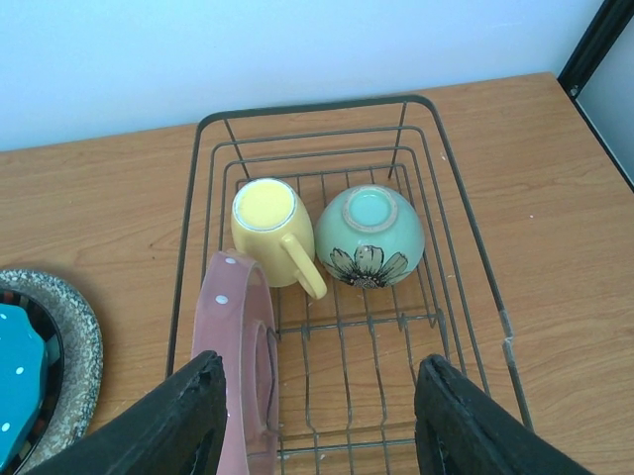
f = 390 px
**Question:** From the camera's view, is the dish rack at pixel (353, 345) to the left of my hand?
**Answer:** no

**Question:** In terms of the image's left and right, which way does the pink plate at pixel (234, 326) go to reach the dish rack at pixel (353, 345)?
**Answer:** right

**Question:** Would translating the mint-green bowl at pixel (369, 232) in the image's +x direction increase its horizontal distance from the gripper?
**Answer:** yes

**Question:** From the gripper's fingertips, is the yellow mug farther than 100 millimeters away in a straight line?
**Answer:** yes

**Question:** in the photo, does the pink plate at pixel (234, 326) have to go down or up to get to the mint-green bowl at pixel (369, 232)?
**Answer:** up

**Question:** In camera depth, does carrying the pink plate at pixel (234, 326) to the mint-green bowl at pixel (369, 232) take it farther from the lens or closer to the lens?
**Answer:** farther

